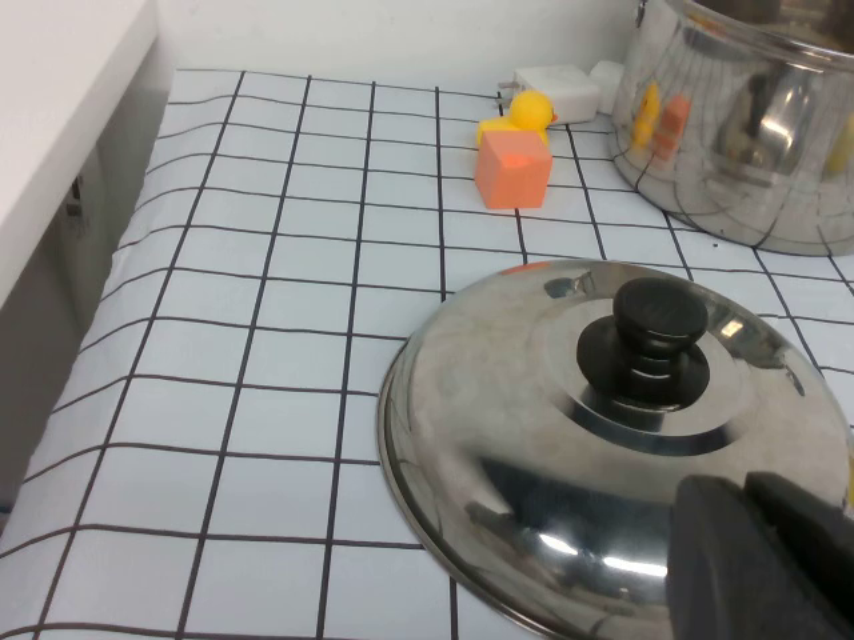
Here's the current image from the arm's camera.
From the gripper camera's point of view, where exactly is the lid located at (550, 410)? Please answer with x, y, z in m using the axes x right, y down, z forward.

(0.050, 0.030, 0.310)

